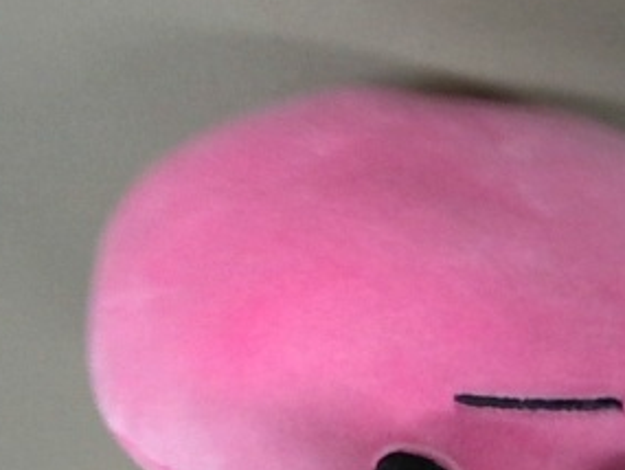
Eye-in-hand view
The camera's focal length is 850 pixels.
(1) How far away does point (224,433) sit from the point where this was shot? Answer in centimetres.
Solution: Point (224,433) sits about 19 cm away.
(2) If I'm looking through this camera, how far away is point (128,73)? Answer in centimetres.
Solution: That's 30 cm.
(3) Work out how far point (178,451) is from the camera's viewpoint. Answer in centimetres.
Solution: About 19 cm from the camera.
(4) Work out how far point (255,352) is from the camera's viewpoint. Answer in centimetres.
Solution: I'd estimate 19 cm.
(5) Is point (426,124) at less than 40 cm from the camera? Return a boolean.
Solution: True
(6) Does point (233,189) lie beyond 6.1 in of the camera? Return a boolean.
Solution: True
